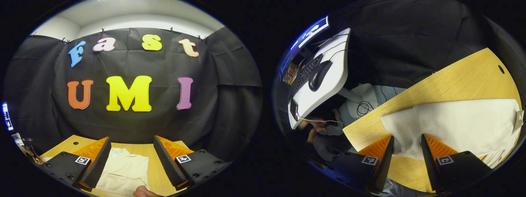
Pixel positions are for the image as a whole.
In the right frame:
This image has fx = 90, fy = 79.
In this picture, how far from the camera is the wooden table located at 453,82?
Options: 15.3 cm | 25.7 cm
15.3 cm
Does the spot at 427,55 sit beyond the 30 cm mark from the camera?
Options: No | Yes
Yes
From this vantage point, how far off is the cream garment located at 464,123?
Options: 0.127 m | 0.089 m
0.127 m
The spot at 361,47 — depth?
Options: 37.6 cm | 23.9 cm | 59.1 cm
59.1 cm
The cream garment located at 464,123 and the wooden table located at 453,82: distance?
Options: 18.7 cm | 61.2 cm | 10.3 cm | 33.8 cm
10.3 cm
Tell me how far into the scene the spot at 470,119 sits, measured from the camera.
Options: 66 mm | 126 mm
126 mm
